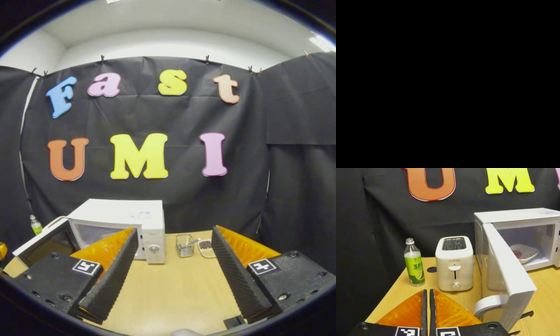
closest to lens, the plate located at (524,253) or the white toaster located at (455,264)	the white toaster
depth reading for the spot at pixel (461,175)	64.9cm
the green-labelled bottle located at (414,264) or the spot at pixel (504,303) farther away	the green-labelled bottle located at (414,264)
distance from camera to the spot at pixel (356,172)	50.4cm
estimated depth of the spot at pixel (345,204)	50.1cm
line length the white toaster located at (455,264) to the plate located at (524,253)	33.5cm
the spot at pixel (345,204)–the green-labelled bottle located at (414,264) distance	47.4cm
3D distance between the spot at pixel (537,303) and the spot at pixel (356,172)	99.3cm
